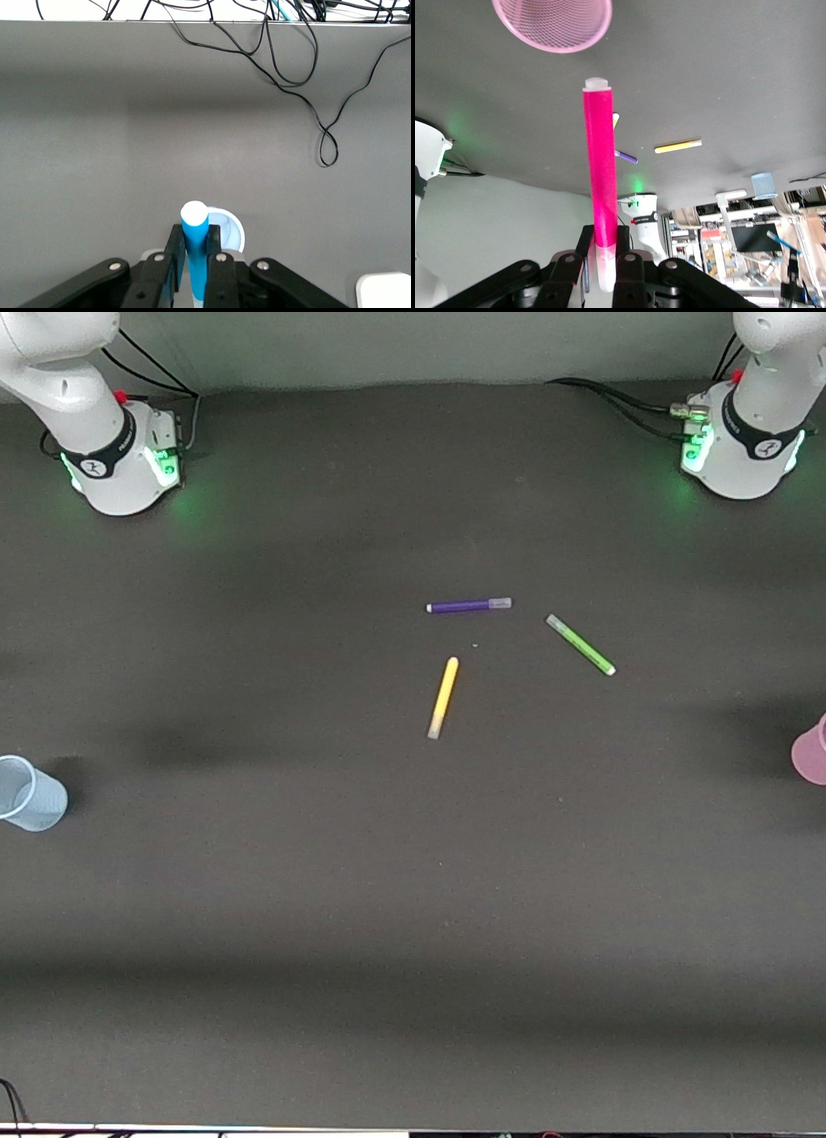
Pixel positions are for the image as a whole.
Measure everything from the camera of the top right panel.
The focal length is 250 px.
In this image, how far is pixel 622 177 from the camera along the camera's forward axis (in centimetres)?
97.6

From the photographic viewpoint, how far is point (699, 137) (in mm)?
673

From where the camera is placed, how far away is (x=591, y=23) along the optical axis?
0.739 feet

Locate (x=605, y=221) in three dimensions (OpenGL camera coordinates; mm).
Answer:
(-10, -37, -142)

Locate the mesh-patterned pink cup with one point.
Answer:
[553,25]

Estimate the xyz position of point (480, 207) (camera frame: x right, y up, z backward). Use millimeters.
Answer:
(-464, -166, -806)

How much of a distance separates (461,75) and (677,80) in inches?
14.00

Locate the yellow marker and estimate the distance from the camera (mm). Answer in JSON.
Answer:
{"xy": [677, 147], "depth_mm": 706}

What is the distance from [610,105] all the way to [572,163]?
691mm

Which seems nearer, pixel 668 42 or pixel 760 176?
pixel 668 42

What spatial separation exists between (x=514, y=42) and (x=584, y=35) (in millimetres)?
161

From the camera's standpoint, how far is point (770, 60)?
403 millimetres

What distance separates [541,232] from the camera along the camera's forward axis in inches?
38.88

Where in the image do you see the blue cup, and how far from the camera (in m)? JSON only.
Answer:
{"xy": [764, 185], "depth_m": 1.081}

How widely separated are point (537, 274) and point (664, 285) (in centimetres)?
5.7

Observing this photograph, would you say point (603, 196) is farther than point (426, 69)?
No

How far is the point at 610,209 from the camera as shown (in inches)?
5.52

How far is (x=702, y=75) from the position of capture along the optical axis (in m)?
0.429

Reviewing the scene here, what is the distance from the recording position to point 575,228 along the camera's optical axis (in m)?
1.147
